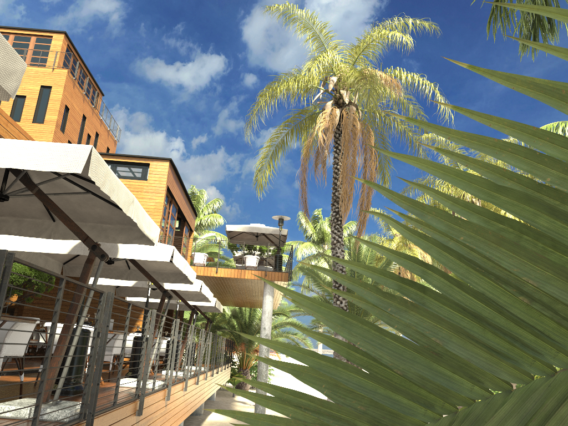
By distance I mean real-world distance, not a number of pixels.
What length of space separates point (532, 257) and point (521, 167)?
0.06 m

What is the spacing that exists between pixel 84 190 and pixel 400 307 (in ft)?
16.6

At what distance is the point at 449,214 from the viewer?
412mm

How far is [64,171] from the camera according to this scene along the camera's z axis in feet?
10.8

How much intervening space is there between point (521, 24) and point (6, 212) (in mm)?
11078

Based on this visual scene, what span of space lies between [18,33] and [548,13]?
115 feet

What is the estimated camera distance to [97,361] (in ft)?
12.7

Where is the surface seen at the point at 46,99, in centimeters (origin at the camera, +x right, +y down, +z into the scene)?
(-1319, -581, 2730)

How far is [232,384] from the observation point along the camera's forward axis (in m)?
26.7

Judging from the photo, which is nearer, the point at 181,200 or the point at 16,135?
the point at 16,135

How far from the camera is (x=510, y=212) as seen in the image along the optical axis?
37 centimetres

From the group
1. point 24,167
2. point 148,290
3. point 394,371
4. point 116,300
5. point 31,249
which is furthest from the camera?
point 116,300

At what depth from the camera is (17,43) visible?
1167 inches

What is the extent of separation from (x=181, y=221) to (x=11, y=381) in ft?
61.3

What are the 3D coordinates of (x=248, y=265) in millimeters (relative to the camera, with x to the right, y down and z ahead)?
(-1359, 2348, 18679)

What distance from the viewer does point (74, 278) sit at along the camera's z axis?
16572 millimetres

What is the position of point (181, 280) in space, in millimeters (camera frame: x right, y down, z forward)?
(-1834, 1386, 8814)

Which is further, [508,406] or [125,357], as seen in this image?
[125,357]

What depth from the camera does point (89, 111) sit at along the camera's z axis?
1239 inches

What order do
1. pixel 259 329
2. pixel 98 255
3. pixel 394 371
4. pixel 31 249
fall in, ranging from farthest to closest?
pixel 259 329 > pixel 31 249 > pixel 98 255 > pixel 394 371

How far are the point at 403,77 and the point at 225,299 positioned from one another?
14568 mm

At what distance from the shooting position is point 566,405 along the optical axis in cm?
30

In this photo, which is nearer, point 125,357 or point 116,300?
point 125,357
